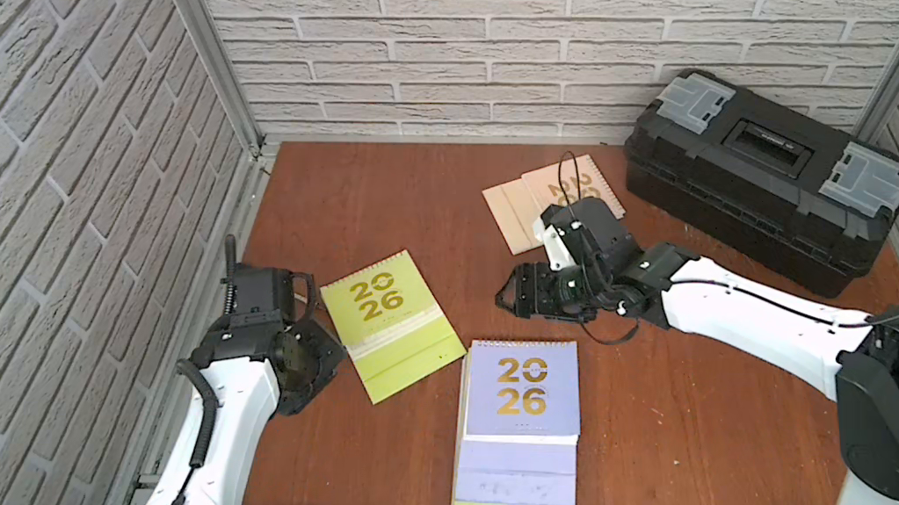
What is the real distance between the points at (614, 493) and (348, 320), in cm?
45.3
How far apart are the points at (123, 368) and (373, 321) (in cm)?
34.1
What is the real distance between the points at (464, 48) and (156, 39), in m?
0.48
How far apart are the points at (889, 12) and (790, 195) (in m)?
0.41
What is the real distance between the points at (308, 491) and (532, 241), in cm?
50.2
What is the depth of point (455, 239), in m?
1.09
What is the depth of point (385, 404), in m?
0.90
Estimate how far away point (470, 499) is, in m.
0.79
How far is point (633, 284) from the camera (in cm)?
63.5
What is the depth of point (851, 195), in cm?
92.3
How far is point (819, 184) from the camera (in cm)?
93.6
